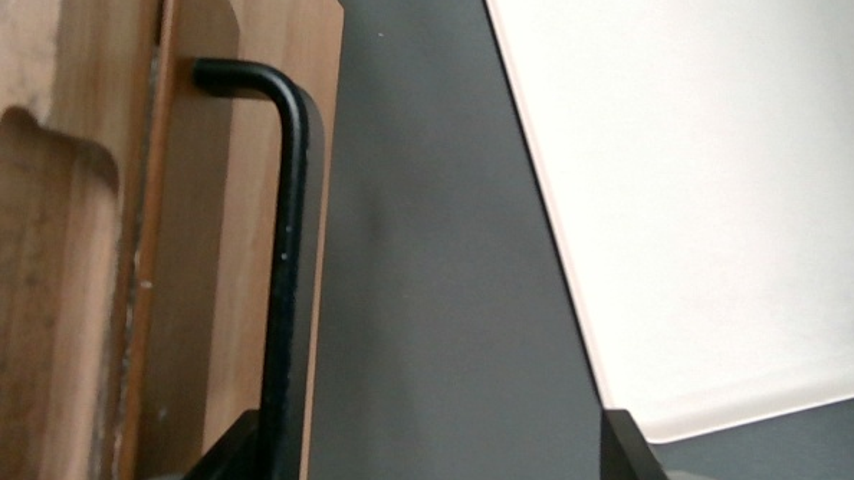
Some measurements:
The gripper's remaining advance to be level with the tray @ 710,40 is twenty-five centimetres.
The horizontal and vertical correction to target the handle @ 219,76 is six centimetres to the left and nine centimetres up.
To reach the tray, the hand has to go right.
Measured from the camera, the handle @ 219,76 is fifteen centimetres away.
